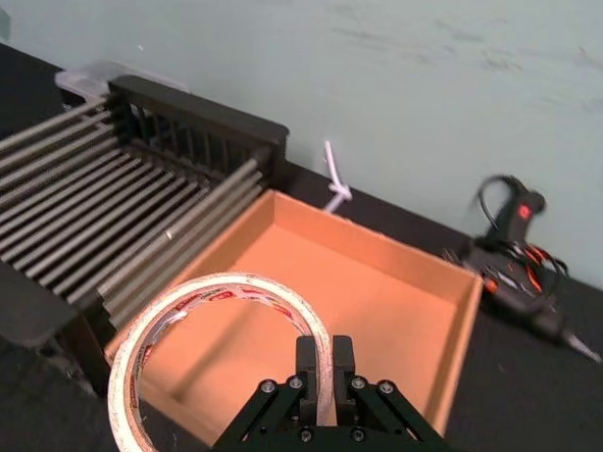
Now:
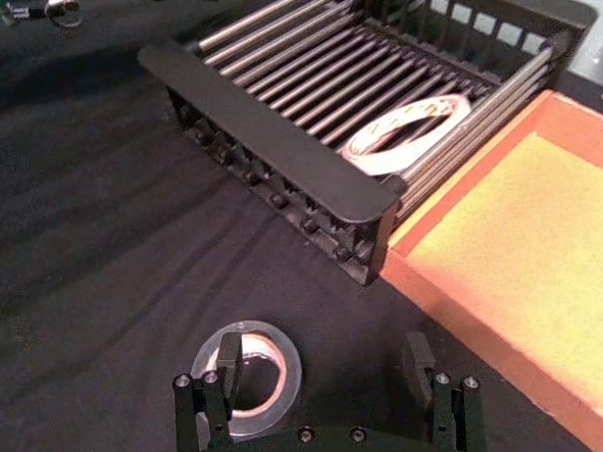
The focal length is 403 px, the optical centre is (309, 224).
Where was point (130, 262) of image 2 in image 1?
out of view
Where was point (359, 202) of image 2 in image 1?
[38, 323]
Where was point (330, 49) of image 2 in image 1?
[96, 169]
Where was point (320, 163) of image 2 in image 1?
[9, 291]
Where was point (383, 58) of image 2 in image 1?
[145, 173]
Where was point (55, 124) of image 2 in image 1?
out of view
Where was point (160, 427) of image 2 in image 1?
out of view
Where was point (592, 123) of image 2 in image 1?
[307, 213]
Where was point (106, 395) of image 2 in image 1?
out of view
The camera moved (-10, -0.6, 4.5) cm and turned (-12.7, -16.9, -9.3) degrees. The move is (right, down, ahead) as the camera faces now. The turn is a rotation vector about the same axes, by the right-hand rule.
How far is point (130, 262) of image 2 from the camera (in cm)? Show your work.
Match in image 1: out of view, so can't triangulate
Depth by eye ≈ 28.6 cm
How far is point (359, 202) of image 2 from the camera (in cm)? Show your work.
Match in image 1: (38, 323)
Lens distortion: small
Without the rotation = (38, 323) rotated by (12.7, 16.9, 9.3) degrees = (185, 195)
Parallax in x = 185 − 359 = -174 px
Pixels from centre = 185 − 309 = -124 px
Depth = (focal length × move right − pixels from centre × move ahead) / parallax = (403 × (-10) − (-124) × 4.5) / (-174) = (-4030 − (-558)) / (-174) = -3472 / (-174) = 20.0 cm
